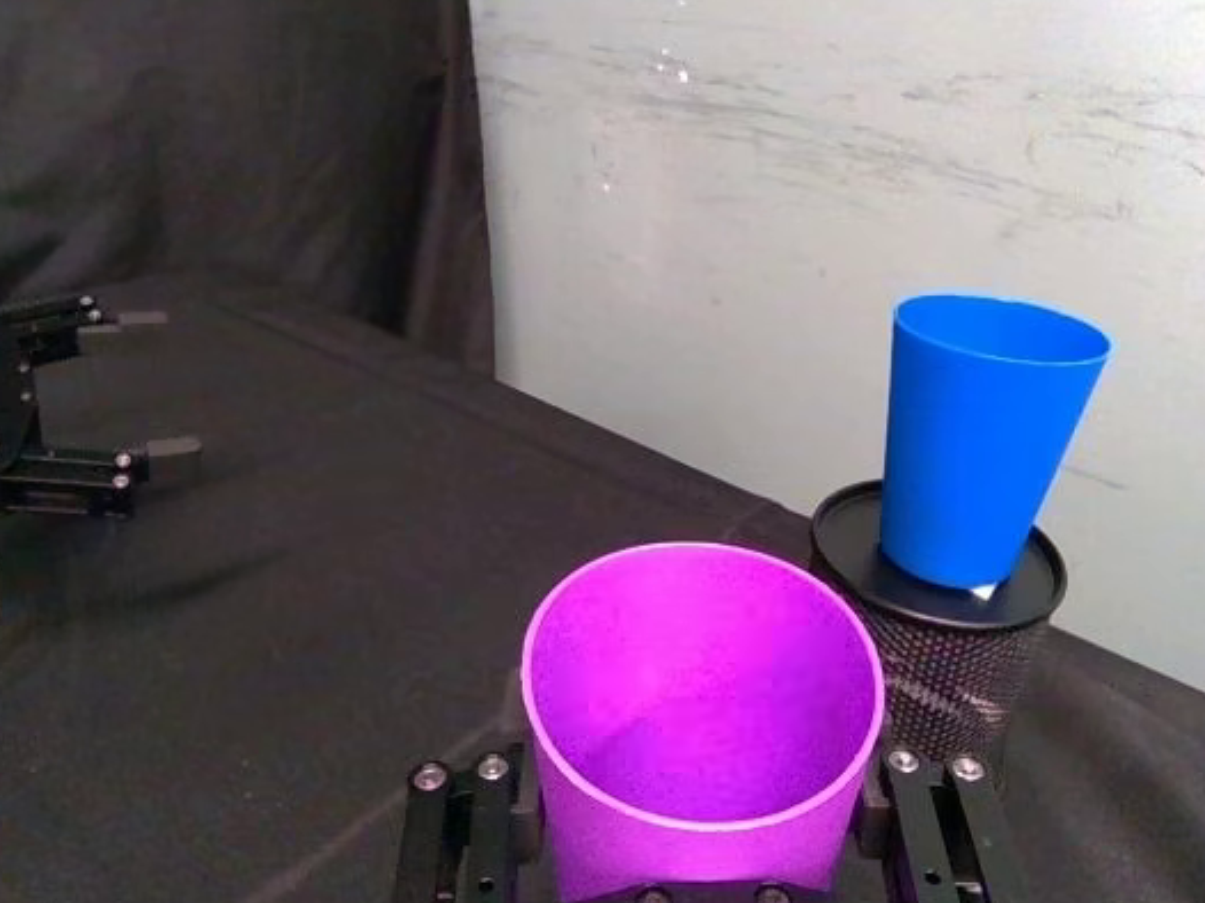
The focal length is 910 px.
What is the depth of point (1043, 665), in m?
0.39
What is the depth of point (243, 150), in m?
0.80
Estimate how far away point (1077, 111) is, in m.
0.58
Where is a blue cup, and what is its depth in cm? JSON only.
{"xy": [995, 377], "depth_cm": 24.7}
